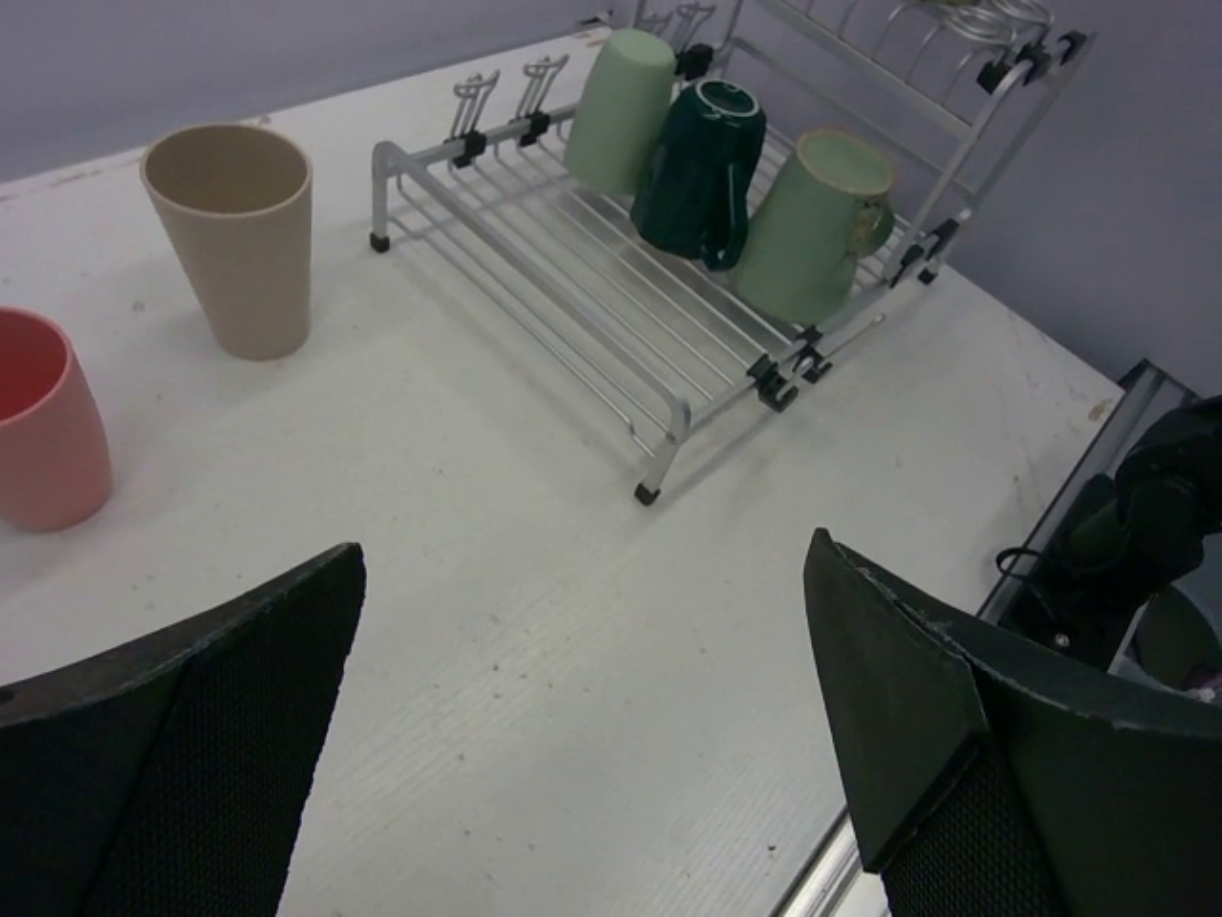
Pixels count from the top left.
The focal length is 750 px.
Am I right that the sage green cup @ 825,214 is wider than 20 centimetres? nope
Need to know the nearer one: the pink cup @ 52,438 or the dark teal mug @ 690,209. the pink cup
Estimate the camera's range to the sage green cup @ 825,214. ~50.9 centimetres
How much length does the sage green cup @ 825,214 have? ~13.3 centimetres
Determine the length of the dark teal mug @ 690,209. ~12.2 centimetres
